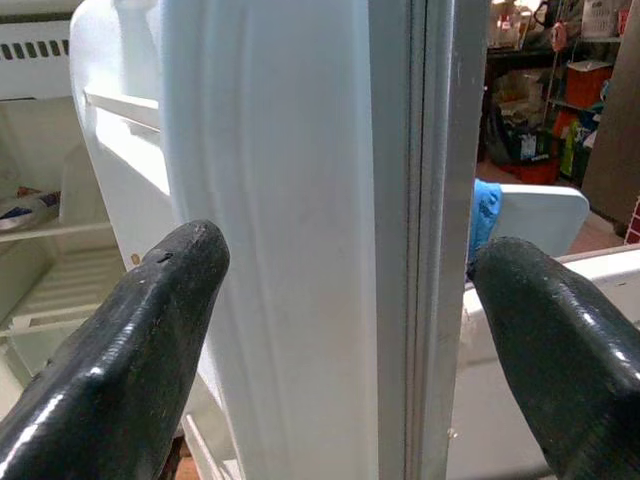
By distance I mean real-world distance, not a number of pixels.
distance between pixel (x=246, y=57) and pixel (x=575, y=194) - 74.6cm
depth gap pixel (x=332, y=250) vs pixel (x=293, y=91) - 3.3cm
less depth (pixel (x=325, y=458) vs pixel (x=575, y=194)) - pixel (x=325, y=458)
3D distance between pixel (x=325, y=458) and pixel (x=278, y=153) - 19.0cm
range to pixel (x=278, y=153) - 15.4cm
more distant: pixel (x=246, y=57) or pixel (x=167, y=288) - pixel (x=246, y=57)
